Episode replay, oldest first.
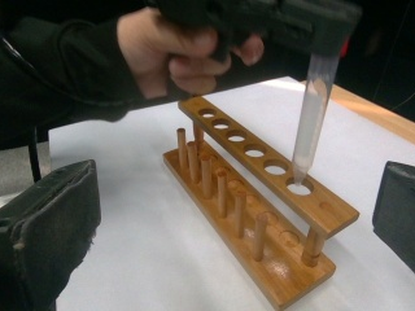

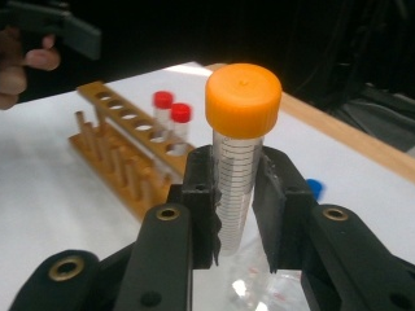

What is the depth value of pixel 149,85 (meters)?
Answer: 0.583 m.
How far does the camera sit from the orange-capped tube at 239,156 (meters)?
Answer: 0.076 m.
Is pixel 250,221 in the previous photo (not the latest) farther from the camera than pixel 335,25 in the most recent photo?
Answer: No.
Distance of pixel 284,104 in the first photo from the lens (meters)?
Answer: 0.534 m.
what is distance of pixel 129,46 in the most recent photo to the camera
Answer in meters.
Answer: 1.224 m.
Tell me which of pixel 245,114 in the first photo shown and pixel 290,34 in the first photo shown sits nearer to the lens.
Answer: Pixel 290,34 in the first photo shown.
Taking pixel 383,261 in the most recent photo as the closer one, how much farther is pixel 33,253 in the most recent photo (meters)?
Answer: 0.230 m.
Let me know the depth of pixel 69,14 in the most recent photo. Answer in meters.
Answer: 0.248 m.
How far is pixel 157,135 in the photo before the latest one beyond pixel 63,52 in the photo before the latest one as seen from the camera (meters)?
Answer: 0.217 m.
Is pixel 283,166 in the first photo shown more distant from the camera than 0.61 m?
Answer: No.
